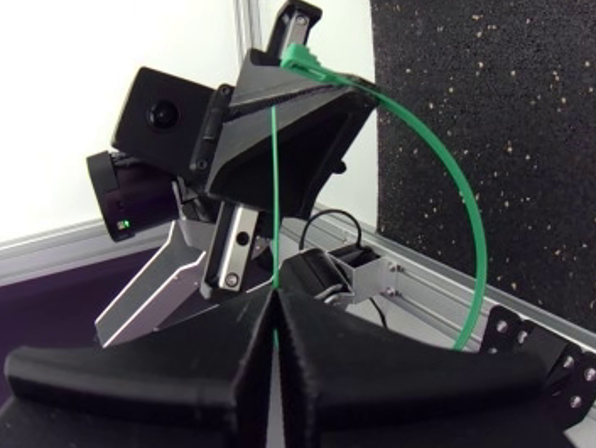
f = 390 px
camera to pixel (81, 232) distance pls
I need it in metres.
0.658
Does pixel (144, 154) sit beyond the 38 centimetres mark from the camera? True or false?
False
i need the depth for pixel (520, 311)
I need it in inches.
13.9
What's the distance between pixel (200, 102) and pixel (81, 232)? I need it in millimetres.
601
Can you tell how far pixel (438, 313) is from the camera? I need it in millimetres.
460
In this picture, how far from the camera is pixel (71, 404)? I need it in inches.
1.5
